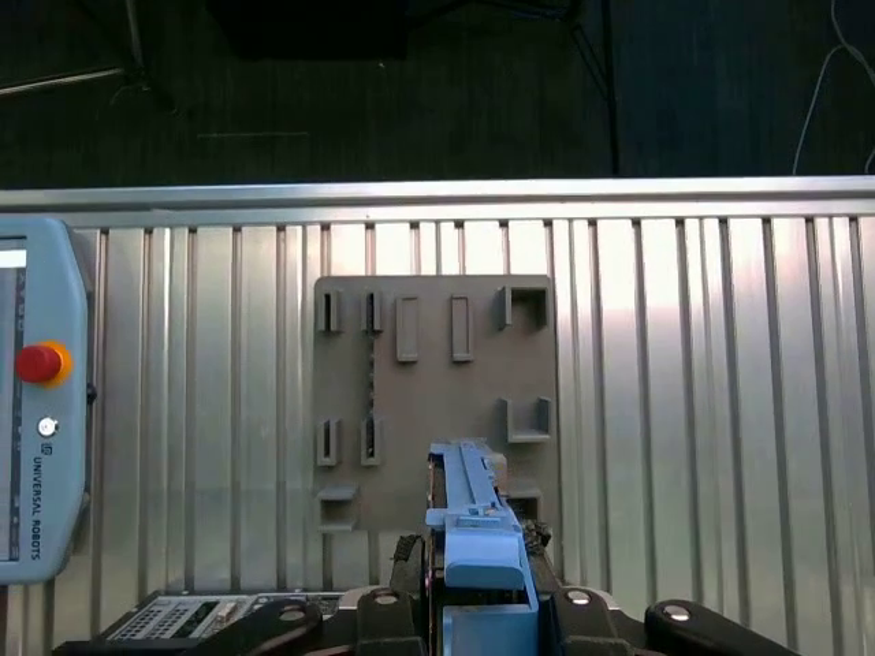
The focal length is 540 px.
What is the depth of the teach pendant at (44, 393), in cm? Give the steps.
True size ~ 28.7 cm
Endpoints: (44, 217), (44, 580)
Size in pixels = 580 - 217 = 363 px
Depth = focal length * true size / size in pixels = 540 * 28.7 / 363 = 42.7 cm
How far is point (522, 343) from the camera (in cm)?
46.7
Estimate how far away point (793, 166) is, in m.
1.325
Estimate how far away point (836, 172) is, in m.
1.329
